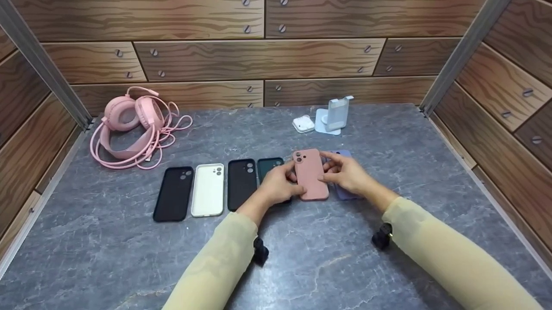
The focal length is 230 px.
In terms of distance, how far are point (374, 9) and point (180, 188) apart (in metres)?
0.681

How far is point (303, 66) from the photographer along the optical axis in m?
0.716

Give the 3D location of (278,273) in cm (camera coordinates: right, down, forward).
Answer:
(2.3, 25.0, 47.2)

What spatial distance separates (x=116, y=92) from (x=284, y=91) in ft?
1.714

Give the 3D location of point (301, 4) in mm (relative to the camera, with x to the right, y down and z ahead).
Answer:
(85, -365, 589)

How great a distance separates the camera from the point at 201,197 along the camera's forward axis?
0.574 meters

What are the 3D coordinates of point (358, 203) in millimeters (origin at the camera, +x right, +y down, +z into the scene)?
(224, 134, 579)

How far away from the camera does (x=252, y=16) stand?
0.601 m

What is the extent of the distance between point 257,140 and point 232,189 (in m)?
0.184

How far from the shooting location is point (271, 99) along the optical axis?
2.619 ft

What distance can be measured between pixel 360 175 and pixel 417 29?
0.475 metres

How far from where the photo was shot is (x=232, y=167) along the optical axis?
25.15 inches

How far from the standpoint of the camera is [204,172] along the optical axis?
62.2cm

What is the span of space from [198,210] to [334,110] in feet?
1.545

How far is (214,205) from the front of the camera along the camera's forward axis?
559 millimetres

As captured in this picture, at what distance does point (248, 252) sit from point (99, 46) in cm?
65.3

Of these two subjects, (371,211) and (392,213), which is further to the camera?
(371,211)

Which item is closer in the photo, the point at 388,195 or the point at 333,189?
the point at 388,195

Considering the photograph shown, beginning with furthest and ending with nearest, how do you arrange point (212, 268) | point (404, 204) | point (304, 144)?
1. point (304, 144)
2. point (404, 204)
3. point (212, 268)

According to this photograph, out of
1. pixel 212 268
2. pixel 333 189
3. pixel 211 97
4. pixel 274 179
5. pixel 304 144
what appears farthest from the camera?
pixel 211 97

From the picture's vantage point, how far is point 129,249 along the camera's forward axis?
0.498 meters

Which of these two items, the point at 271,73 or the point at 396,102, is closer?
the point at 271,73

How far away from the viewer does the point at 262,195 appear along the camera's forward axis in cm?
48.8
